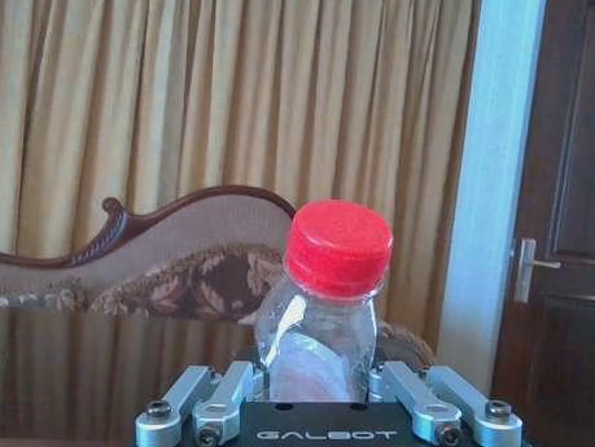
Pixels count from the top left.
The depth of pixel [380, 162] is 2.77 m.
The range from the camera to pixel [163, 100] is 2.44 m.
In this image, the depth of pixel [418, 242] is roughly 2.85 m.
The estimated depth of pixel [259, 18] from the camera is 2.59 m.
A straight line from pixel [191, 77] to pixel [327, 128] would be 0.74 m long.
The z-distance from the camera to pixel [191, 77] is 2.53 m.
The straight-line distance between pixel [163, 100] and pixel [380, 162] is 1.17 m.
